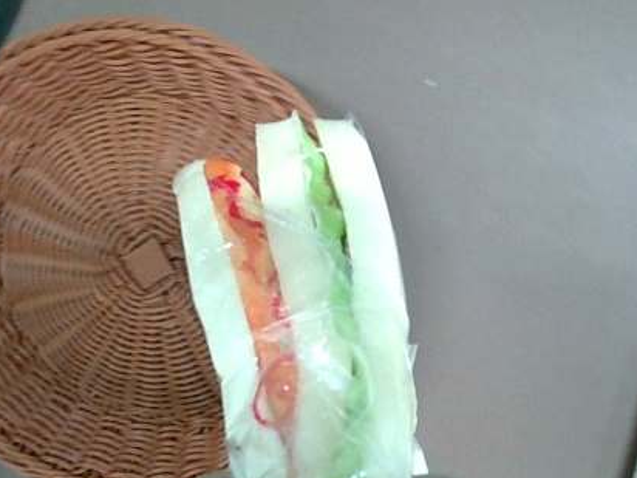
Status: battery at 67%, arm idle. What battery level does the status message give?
The battery level is 67%.

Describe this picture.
A sandwich in clear wrapping, with orange and green fillings between white layers, lies partly over a round brown wicker basket on a plain grey surface.

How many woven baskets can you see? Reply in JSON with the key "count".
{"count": 1}

Can you measure the sandwich at x=302, y=339 to the surface at x=133, y=218 in m? Just the number.
0.299

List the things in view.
A wrapped sandwich and a round brown woven basket are in view on a grey surface.

